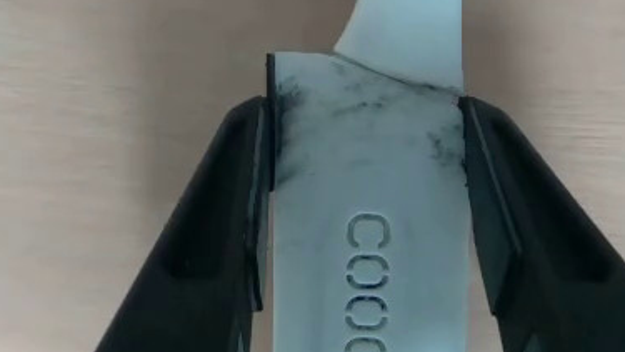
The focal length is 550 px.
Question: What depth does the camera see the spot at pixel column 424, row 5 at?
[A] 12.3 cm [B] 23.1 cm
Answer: A

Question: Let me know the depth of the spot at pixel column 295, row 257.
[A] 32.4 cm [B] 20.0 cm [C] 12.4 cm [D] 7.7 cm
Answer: C

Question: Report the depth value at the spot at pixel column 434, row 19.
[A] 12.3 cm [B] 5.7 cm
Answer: A

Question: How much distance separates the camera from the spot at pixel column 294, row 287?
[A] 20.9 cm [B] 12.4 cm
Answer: B

